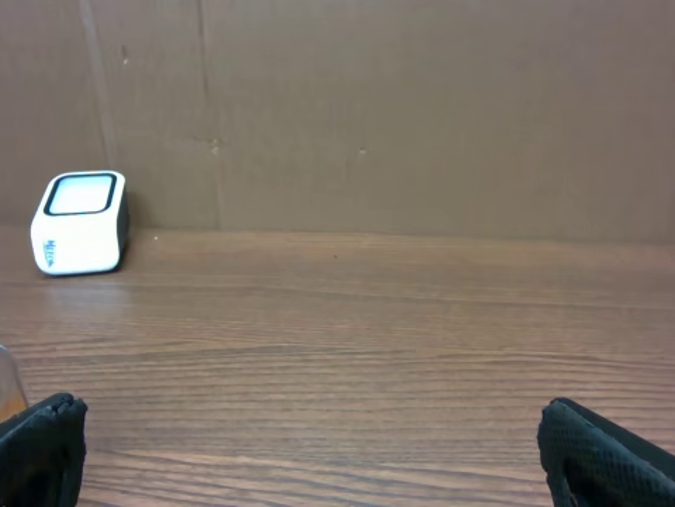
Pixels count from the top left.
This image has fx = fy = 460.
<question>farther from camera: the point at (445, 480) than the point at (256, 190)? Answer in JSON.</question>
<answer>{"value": false}</answer>
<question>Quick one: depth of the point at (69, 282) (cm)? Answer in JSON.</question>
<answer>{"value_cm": 49.7}</answer>
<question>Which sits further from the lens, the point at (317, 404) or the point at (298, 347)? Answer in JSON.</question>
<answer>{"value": "point at (298, 347)"}</answer>
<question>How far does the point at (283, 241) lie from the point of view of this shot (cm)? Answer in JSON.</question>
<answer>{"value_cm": 60.7}</answer>
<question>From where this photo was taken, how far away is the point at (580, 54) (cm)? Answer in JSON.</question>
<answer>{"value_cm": 53.4}</answer>
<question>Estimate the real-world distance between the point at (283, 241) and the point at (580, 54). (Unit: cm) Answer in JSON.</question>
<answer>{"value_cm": 42.0}</answer>
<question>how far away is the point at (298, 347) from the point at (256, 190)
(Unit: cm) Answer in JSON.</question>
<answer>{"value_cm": 28.2}</answer>
